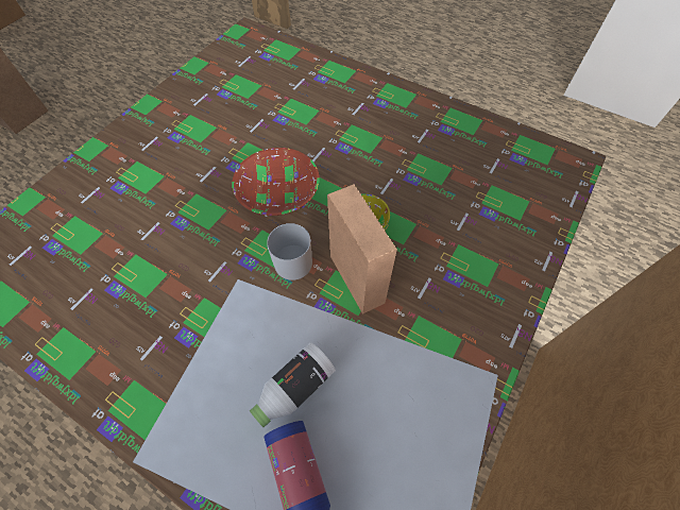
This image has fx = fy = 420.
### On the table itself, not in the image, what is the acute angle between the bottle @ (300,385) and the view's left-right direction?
approx. 44°

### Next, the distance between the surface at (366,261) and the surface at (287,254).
approx. 22.5 cm

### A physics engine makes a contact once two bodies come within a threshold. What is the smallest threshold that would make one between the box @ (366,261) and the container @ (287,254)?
approx. 3.1 cm

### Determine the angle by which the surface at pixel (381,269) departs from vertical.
approx. 0°

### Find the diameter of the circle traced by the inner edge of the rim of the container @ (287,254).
approx. 6.6 cm

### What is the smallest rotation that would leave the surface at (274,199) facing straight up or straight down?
approx. 0°

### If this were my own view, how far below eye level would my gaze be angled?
approx. 60°

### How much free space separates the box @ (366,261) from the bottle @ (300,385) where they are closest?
approx. 9.9 cm

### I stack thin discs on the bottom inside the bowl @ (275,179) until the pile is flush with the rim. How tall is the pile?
approx. 3.8 cm

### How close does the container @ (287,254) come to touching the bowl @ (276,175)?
approx. 4.3 cm

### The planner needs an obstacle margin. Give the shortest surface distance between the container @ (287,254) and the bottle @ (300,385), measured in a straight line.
approx. 12.3 cm

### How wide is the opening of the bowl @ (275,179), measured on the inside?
approx. 15.0 cm

